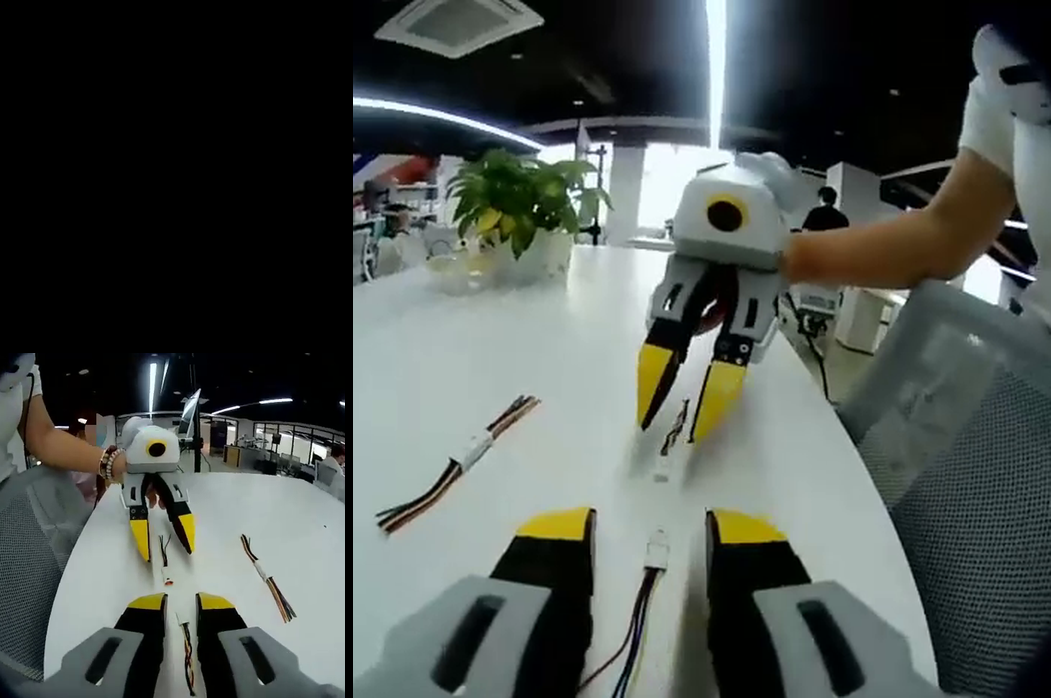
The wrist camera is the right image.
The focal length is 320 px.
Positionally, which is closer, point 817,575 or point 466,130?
point 817,575

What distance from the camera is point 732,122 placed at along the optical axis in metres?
3.977

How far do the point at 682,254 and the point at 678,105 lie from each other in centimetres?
508.2

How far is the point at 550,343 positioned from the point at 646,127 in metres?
5.955

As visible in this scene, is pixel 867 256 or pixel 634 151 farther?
pixel 634 151

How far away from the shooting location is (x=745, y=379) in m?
0.340

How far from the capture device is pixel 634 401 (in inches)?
10.19

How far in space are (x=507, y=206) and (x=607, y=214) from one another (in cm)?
526.2

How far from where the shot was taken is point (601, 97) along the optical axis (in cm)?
346.6

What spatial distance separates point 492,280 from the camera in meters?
0.564

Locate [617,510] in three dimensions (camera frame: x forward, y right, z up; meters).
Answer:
(0.150, -0.043, -0.088)

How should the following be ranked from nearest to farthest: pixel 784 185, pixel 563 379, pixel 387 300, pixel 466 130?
pixel 784 185
pixel 563 379
pixel 387 300
pixel 466 130

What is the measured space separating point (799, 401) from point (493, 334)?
0.369 m

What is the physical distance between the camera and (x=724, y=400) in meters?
0.172

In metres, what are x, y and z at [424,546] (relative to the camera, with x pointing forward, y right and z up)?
(0.083, -0.131, -0.097)

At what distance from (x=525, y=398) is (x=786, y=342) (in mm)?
395

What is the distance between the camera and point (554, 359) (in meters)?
0.301

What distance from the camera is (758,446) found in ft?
0.756

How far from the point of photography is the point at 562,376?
27.3cm

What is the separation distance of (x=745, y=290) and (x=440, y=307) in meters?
0.511

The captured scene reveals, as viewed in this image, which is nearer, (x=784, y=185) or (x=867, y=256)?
(x=784, y=185)

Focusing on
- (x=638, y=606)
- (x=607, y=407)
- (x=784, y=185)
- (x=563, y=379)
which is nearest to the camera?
(x=638, y=606)

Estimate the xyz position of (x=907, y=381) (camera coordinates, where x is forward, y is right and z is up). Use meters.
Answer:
(0.254, 0.199, -0.027)
